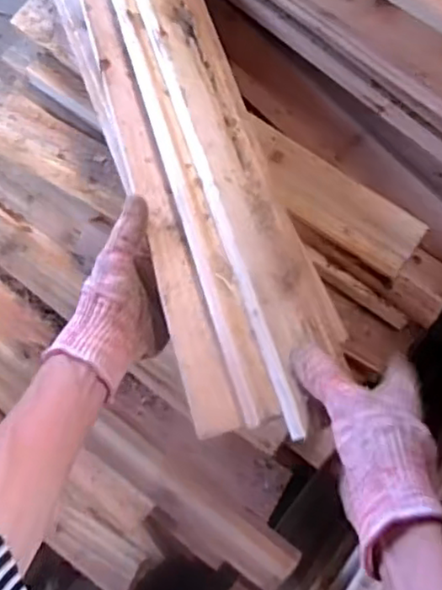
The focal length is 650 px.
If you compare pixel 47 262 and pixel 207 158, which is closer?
pixel 207 158

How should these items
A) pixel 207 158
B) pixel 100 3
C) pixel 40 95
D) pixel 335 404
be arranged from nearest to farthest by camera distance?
1. pixel 335 404
2. pixel 207 158
3. pixel 100 3
4. pixel 40 95

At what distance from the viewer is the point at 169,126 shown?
53.6 centimetres

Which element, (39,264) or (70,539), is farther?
(70,539)

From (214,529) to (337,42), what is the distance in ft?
1.816

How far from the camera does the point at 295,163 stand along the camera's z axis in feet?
2.056

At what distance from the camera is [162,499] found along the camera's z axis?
0.816 m

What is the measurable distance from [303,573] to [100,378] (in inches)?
19.22

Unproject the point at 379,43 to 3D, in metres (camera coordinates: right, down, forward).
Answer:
(0.139, -0.219, 0.534)

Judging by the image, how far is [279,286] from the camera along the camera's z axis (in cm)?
51.0

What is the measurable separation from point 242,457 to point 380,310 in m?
0.260

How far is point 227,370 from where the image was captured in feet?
1.677

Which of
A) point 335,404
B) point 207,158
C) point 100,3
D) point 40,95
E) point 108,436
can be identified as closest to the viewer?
point 335,404

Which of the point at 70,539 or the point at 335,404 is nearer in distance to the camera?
the point at 335,404

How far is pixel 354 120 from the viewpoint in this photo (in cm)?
62.7

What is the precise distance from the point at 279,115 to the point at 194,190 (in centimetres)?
18.2

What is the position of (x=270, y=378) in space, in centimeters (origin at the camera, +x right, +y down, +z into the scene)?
(3.7, 5.8, 49.8)

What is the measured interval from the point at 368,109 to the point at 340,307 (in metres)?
0.198

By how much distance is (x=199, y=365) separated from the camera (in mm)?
520

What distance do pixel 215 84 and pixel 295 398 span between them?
0.266 meters

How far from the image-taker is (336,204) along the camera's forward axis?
2.049ft

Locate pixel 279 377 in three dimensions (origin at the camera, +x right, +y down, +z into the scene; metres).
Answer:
(0.043, 0.057, 0.494)

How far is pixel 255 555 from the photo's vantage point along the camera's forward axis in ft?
2.538
